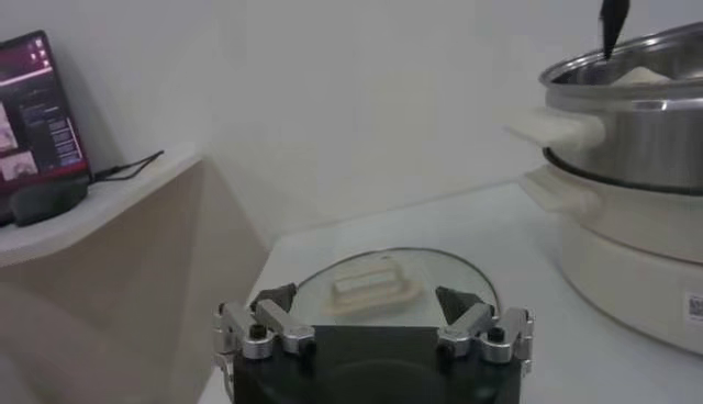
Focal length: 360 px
How far off is the steamer at pixel (x=637, y=121) from whoever took this picture? (Unit: centimetres) Answer: approx. 23.8 cm
What distance separates the spot at (x=56, y=313) from the camera? (Unit: centimetres) Answer: approx. 81.4 cm
am i right that the spot at (x=59, y=123) is further from camera than the cover at pixel (x=374, y=280)
True or false? Answer: true
What's the range from the camera to the spot at (x=453, y=111)? (Unit: centimetres) Answer: approx. 60.3 cm
Is the separation between the spot at (x=671, y=217) and the camera under 40 cm? True or false? Answer: true
